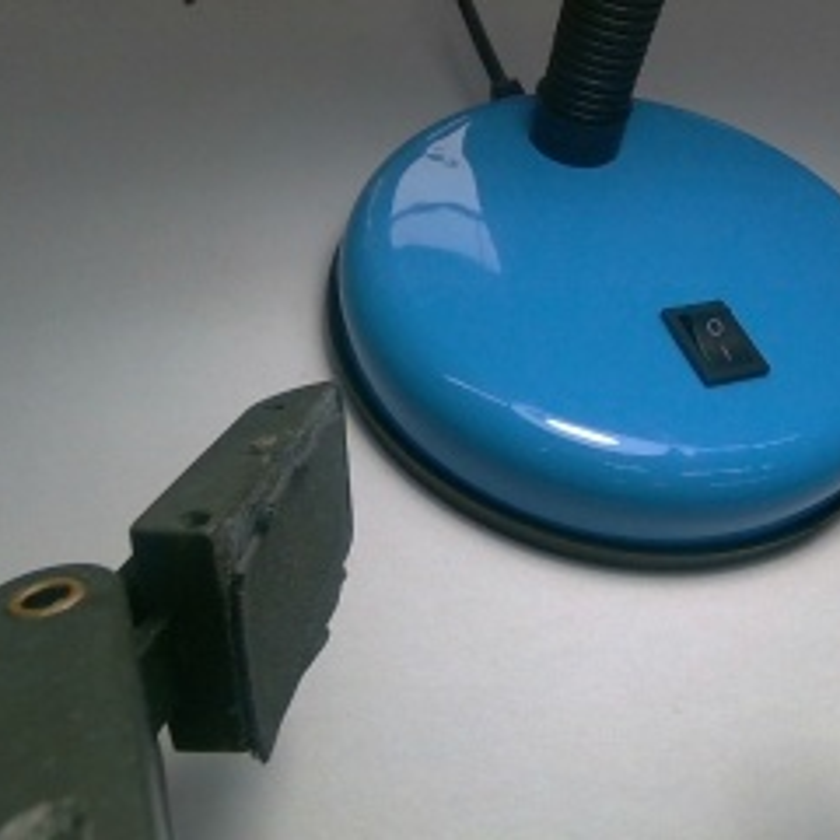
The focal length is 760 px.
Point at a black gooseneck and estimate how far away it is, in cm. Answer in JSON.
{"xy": [593, 61], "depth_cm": 17.5}
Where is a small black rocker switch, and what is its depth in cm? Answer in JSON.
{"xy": [715, 344], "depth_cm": 15.7}
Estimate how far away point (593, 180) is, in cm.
18.9
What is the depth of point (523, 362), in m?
0.15
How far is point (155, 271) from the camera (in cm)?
18.5
